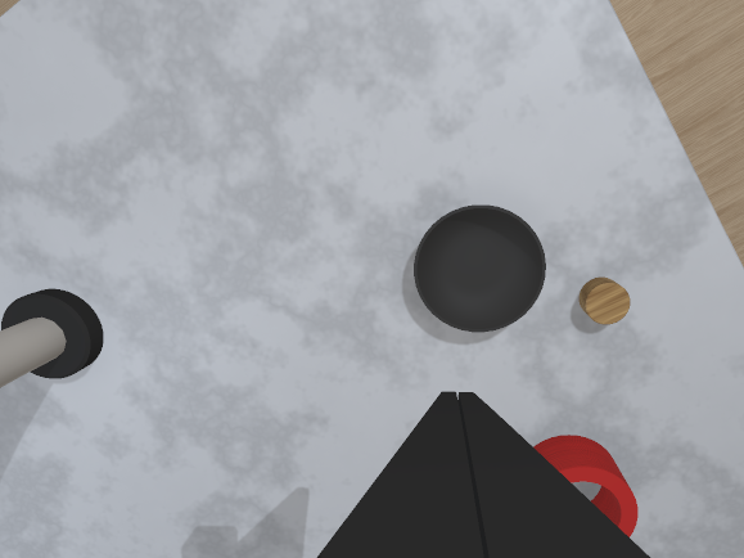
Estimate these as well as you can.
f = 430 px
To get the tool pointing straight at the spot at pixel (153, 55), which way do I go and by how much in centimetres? Left by 25.3 cm, up by 15.6 cm.
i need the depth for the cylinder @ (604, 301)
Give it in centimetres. 39.2 cm.
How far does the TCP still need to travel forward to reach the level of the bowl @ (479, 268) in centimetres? 27.6 cm.
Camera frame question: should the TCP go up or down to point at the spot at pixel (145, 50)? Up.
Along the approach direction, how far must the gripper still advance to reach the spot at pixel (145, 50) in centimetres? 29.3 cm.
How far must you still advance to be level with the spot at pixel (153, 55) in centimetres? 29.2 cm.
